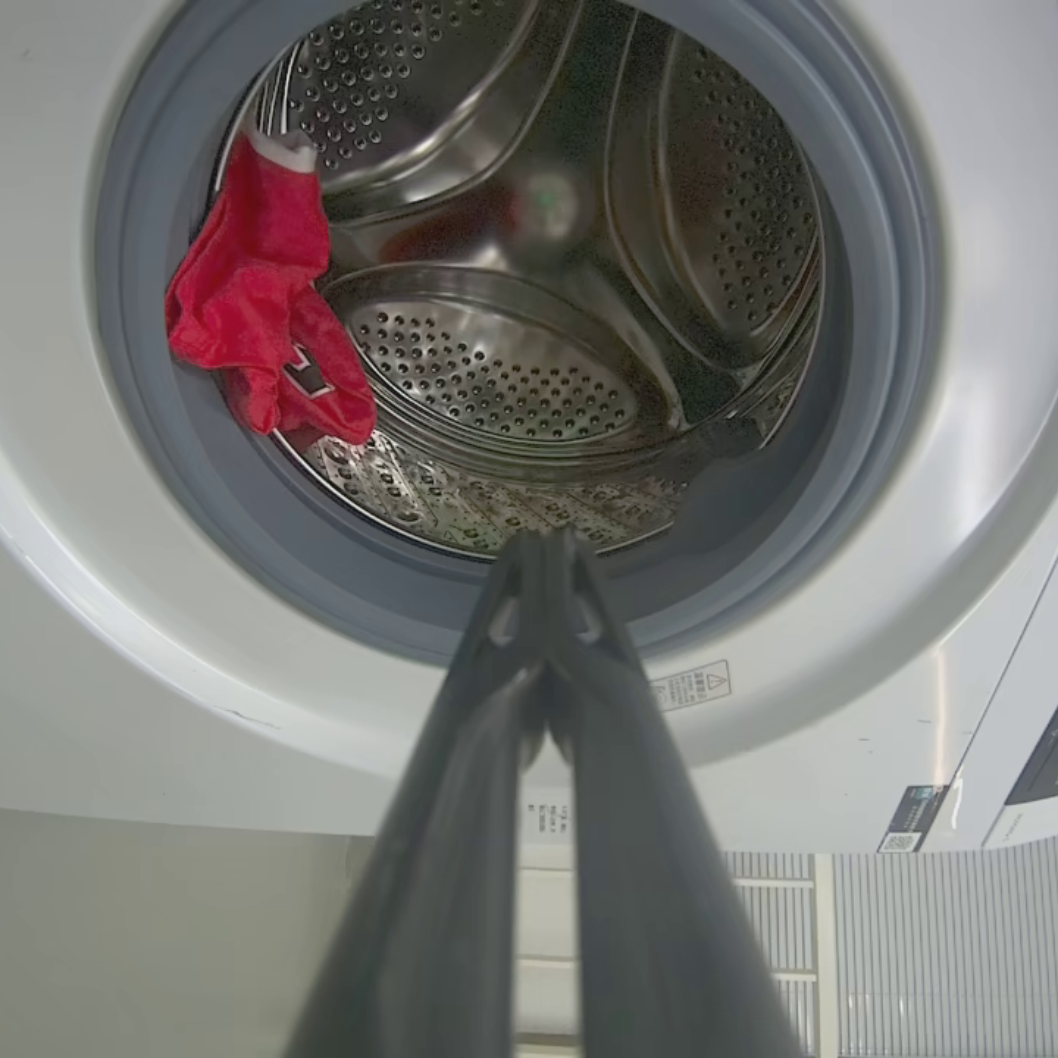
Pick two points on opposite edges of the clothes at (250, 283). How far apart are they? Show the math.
Real size: about 14.4 cm
Edge pixels: (224, 169), (286, 434)
Apparent size = sqrt((286 - 224)^2 + (434 - 169)^2) = 272 px
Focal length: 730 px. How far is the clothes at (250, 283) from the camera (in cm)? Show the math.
Depth = focal length * real size / apparent size = 730 * 14.4 / 272 = 38.6 cm
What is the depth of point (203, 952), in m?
0.98
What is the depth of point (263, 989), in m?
1.14
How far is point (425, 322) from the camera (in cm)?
71.0
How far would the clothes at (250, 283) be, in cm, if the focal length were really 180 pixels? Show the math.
Depth = focal length * real size / apparent size = 180 * 14.4 / 272 = 9.5 cm
